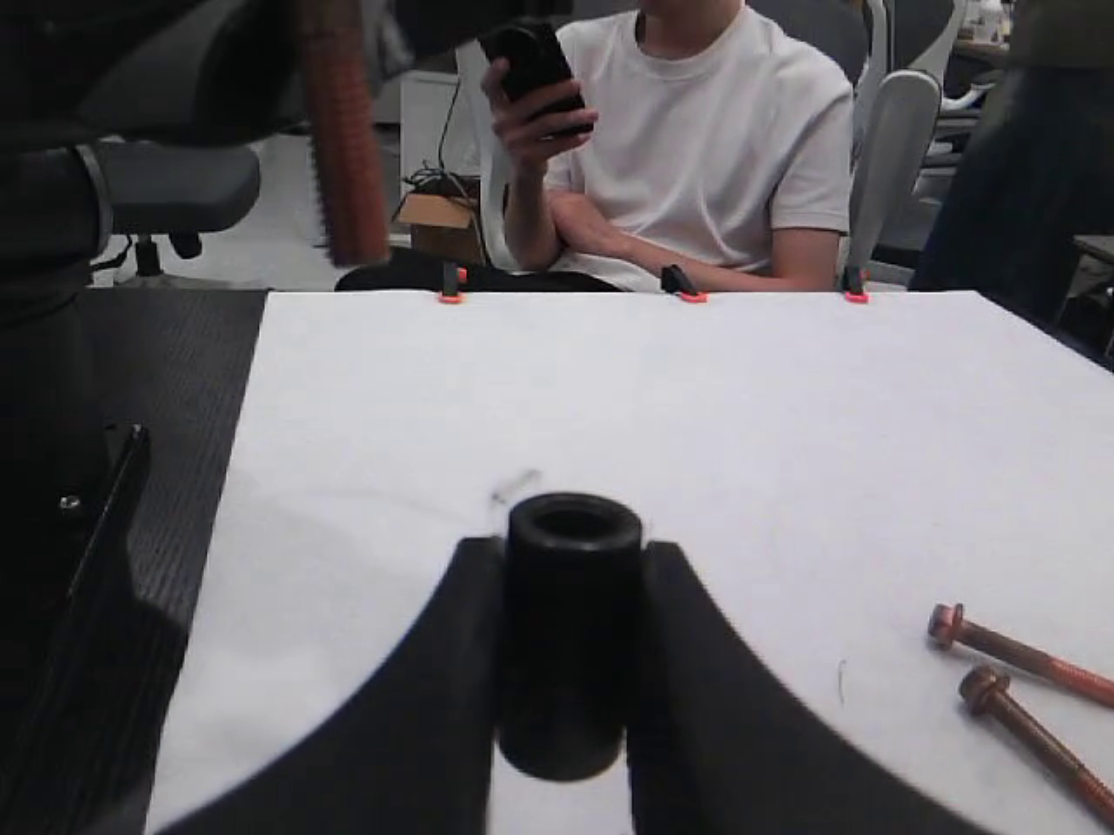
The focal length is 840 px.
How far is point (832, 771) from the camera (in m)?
0.069
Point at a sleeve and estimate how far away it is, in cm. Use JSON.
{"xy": [570, 644], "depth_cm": 10.5}
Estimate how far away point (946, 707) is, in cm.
31.4
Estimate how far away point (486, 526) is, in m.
0.383
